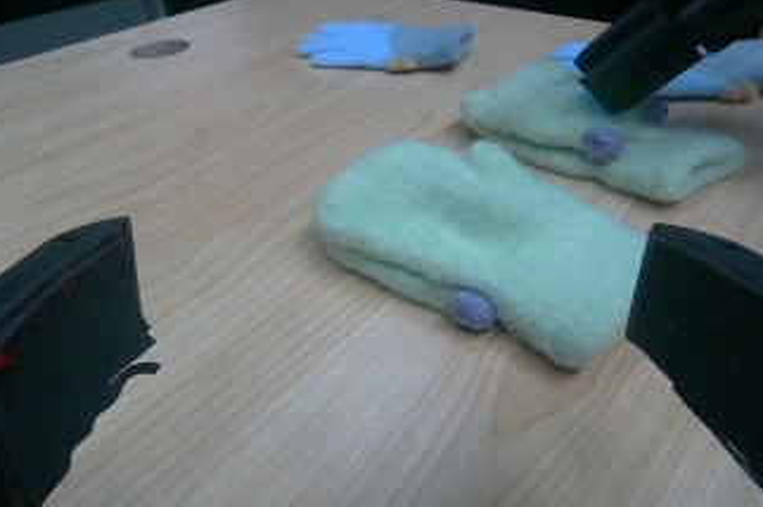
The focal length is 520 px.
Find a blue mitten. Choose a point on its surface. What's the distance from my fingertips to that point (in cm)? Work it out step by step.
Where the fingertips would meet: at (380, 257), depth ~ 11.4 cm
Blue mitten: at (394, 48), depth ~ 36.2 cm
Ahead = object depth - fingertip depth = 36.2 - 11.4 = 24.8 cm
Right of the fingertips ~ 3.1 cm
Down from the fingertips ~ -13.0 cm
Straight-line distance = sqrt(ahead**2 + right**2 + down**2) = sqrt(24.8**2 + 3.1**2 + (-13.0)**2) = 28.2 cm
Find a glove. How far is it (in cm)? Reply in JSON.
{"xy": [439, 221], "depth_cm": 18.3}
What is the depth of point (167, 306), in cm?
18.4
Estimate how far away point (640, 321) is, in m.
0.089
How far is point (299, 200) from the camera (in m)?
0.234
